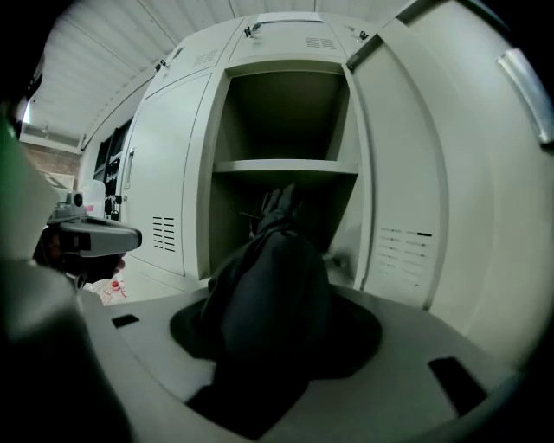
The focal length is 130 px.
camera-to-spot at pixel (x=318, y=127) distance = 40.3 centimeters.
the shelf @ (x=286, y=167) depth = 21.5 centimeters.
the spot at pixel (x=241, y=158) vs the spot at pixel (x=191, y=207) closest = The spot at pixel (x=191, y=207).
range to the spot at pixel (x=347, y=230) = 25.1 centimeters.
